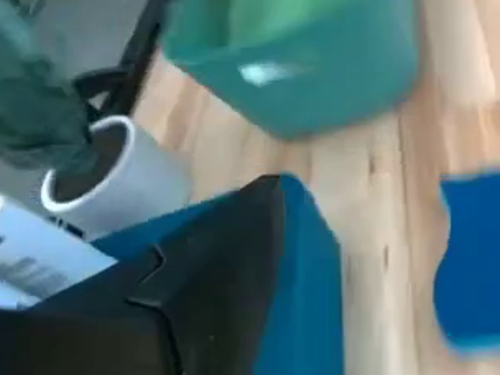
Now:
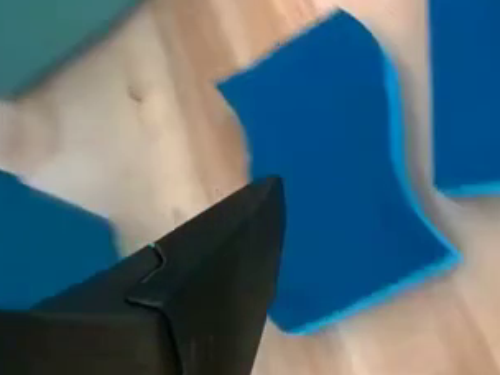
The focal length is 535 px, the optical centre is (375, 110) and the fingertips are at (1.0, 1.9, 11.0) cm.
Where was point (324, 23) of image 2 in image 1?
out of view
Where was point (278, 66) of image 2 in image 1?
[483, 187]
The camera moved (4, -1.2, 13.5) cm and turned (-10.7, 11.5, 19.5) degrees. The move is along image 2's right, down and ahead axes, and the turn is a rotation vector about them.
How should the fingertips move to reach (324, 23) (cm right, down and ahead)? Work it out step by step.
Same point in image 1: out of view, so can't triangulate
Depth by eye ≈ 21.1 cm
Right of the camera = (x − centre x) × depth ÷ focal length = (324 − 375) × 21.1 ÷ 535 = -2.0 cm
Down from the camera = (y − centre y) × depth ÷ focal length = (23 − 110) × 21.1 ÷ 535 = -3.4 cm
Offset = (right, down, depth) − fingertips = (-2.0, -3.4, 21.1) − (1.0, 1.9, 11.0) = (-3.0, -5.3, 10.1) cm
Would closing now pinch that exact spot? no
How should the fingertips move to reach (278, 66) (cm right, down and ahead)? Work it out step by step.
Same point in image 1: (483, 187)
Lens distortion: small
With the camera's turn undone = (483, 187) rotated by (10.7, -11.5, -19.5) degrees = (378, 66)
Disparity in x = 378 − 278 = 100 px
Pixels from centre = 378 − 375 = 3 px
Depth = (focal length × move right − pixels from centre × move ahead) ÷ disparity = (535 × 4 − 3 × 13.5) ÷ 100 = (2140 − 40.5) ÷ 100 = 2099.5 ÷ 100 = 21.0 cm
Right of the camera = (x − centre x) × depth ÷ focal length = (278 − 375) × 21.0 ÷ 535 = -3.8 cm
Down from the camera = (y − centre y) × depth ÷ focal length = (66 − 110) × 21.0 ÷ 535 = -1.7 cm
Offset = (right, down, depth) − fingertips = (-3.8, -1.7, 21.0) − (1.0, 1.9, 11.0) = (-4.8, -3.6, 10.0) cm
Would closing now pinch that exact spot? no
